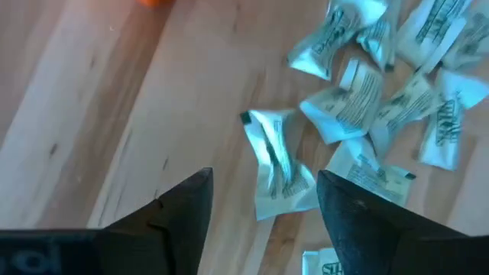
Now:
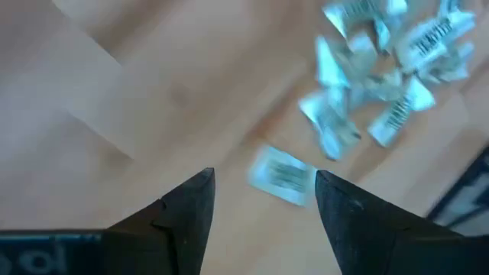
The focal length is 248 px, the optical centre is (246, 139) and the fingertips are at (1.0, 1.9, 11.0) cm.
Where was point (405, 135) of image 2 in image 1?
[474, 141]
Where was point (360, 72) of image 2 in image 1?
[369, 107]
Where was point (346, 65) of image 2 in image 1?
[347, 109]
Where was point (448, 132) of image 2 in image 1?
out of view
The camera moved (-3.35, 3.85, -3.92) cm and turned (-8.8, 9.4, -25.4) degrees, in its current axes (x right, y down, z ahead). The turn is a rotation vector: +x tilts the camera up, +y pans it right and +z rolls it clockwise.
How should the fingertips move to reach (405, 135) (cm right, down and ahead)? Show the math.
Match in image 1: (474, 141)
Lens distortion: small
With the camera's turn undone = (474, 141) rotated by (8.8, -9.4, 25.4) degrees = (395, 183)
Parallax in y = 183 − 135 = 48 px
Pixels from centre = 183 − 139 = 44 px
Depth = (focal length × move down − pixels from centre × move ahead) / parallax = (248 × 3.85 − 44 × (-3.92)) / 48 = (954.8 − (-172.48)) / 48 = 1127.28 / 48 = 23.5 cm
Right of the camera = (x − centre x) × depth / focal length = (405 − 246) × 23.5 / 248 = 15.1 cm
Down from the camera = (y − centre y) × depth / focal length = (135 − 139) × 23.5 / 248 = -0.4 cm
Offset = (right, down, depth) − fingertips = (15.1, -0.4, 23.5) − (1.0, 1.9, 11.0) = (14.1, -2.3, 12.5) cm
Would closing now pinch that exact spot? no
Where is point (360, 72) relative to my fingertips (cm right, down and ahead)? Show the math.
Match in image 1: (369, 107)
Lens distortion: small
With the camera's turn undone = (369, 107) rotated by (8.8, -9.4, 25.4) degrees = (334, 117)
Parallax in y = 117 − 72 = 45 px
Pixels from centre = 117 − 139 = -22 px
Depth = (focal length × move down − pixels from centre × move ahead) / parallax = (248 × 3.85 − (-22) × (-3.92)) / 45 = (954.8 − 86.24) / 45 = 868.56 / 45 = 19.3 cm
Right of the camera = (x − centre x) × depth / focal length = (360 − 246) × 19.3 / 248 = 8.9 cm
Down from the camera = (y − centre y) × depth / focal length = (72 − 139) × 19.3 / 248 = -5.2 cm
Offset = (right, down, depth) − fingertips = (8.9, -5.2, 19.3) − (1.0, 1.9, 11.0) = (7.9, -7.1, 8.3) cm
Would closing now pinch that exact spot? no
